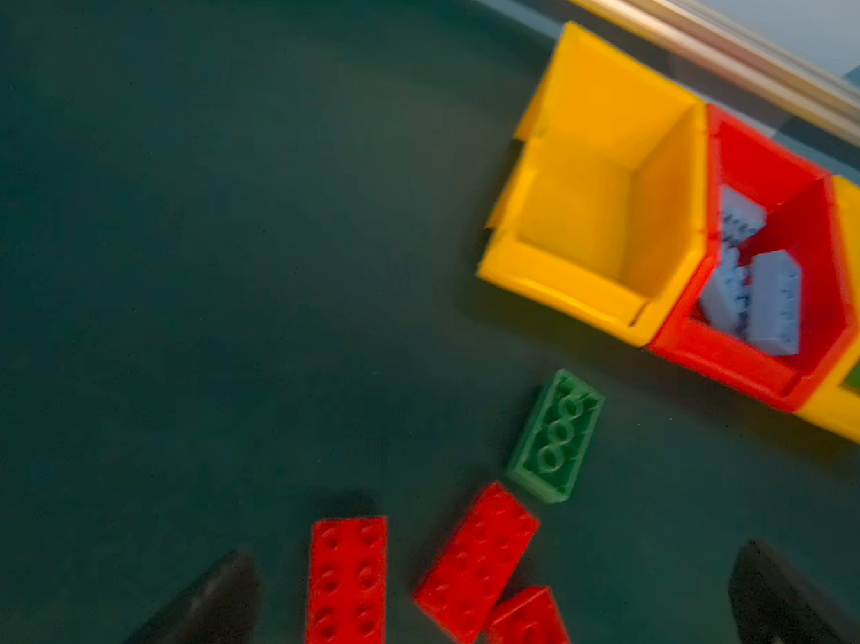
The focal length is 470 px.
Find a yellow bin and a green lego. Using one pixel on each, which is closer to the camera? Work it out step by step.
Yellow bin: pixel (599, 224), depth ≈ 36.8 cm
Green lego: pixel (557, 436), depth ≈ 27.1 cm
Compare the depths: 27.1 < 36.8
Closer to the camera: green lego
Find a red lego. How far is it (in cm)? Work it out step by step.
Location: (464, 583)
Opposite edges: (447, 544), (506, 582)
Size in the image = √((506 - 447)² + (582 - 544)²) = 70 px
Real size ≈ 3.4 cm
Depth = focal length · real size / size in the image = 470 · 3.4 / 70 = 22.8 cm
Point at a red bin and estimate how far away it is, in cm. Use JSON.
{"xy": [752, 166], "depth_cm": 37.6}
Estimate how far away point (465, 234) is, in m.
0.328
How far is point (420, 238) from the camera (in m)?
0.315
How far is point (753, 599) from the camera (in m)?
0.085
